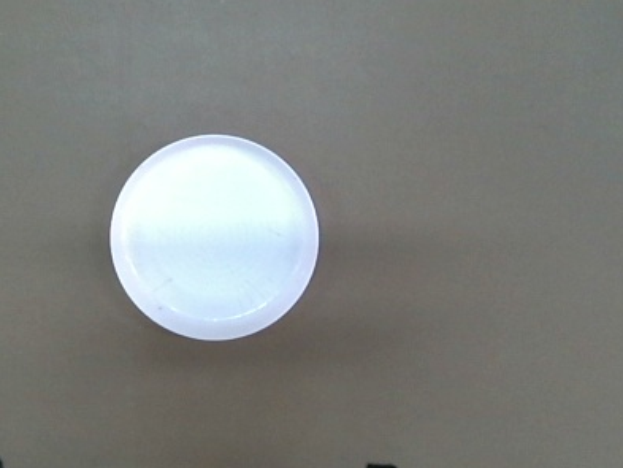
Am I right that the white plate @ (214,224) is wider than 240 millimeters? no
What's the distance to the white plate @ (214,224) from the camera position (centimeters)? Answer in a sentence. The range from the camera to the white plate @ (214,224) is 54.8 centimeters.
